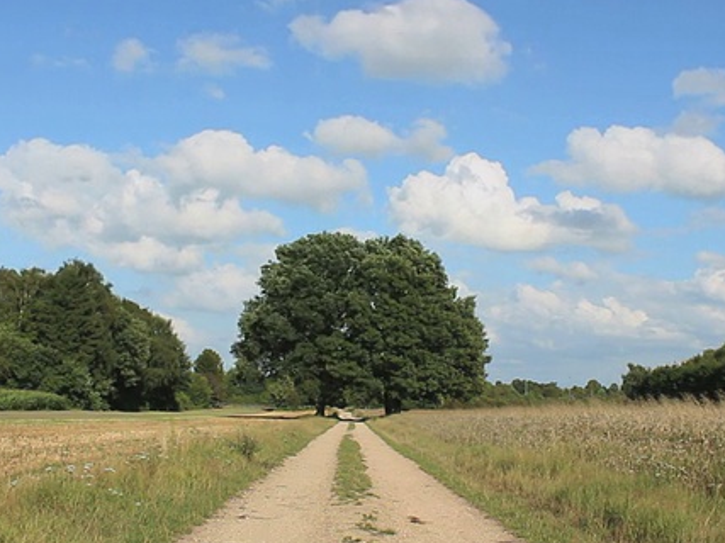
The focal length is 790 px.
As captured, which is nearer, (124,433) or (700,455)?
(700,455)

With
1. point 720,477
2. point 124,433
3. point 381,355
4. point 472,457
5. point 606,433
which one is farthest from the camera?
point 381,355

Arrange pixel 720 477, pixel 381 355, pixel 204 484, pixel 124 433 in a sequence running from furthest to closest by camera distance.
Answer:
1. pixel 381 355
2. pixel 124 433
3. pixel 204 484
4. pixel 720 477

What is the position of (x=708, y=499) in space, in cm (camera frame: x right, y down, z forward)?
(516, 341, 1200)

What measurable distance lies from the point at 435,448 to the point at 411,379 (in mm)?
38146

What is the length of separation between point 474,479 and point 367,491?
3.80 m

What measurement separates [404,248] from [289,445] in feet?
146

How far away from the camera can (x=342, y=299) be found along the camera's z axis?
71029 millimetres

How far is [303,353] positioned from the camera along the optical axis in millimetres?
68403

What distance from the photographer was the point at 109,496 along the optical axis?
11724 mm

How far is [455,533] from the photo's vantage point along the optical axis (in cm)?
1173

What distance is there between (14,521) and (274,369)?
62.7 metres

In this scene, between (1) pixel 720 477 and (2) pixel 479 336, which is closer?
(1) pixel 720 477

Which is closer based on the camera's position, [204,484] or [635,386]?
[204,484]

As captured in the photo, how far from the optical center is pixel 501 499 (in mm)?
15643

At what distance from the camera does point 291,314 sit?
2754 inches

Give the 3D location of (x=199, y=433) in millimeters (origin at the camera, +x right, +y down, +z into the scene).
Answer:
(-5955, 5930, 28801)

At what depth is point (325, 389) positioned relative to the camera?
231 feet

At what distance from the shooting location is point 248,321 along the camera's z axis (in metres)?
70.1

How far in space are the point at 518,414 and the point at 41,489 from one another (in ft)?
74.0

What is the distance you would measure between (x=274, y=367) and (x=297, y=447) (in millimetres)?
38984

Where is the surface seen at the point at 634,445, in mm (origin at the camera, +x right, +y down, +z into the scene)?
(5711, 3669, 16889)

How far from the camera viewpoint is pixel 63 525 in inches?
370
